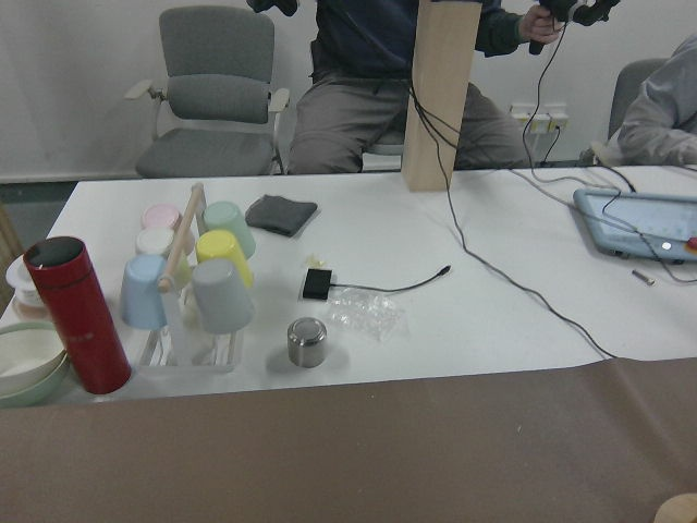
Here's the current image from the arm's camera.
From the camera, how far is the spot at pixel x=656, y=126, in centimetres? It's roughly 142 centimetres from the lens.
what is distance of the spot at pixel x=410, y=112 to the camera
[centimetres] Depth: 111 centimetres.
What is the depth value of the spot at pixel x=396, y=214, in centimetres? 108 centimetres.
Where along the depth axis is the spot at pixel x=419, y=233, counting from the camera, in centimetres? Roughly 102 centimetres from the viewpoint.
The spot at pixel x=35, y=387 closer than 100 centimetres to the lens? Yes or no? yes
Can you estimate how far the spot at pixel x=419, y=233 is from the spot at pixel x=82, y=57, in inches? About 72 inches, straight-line.
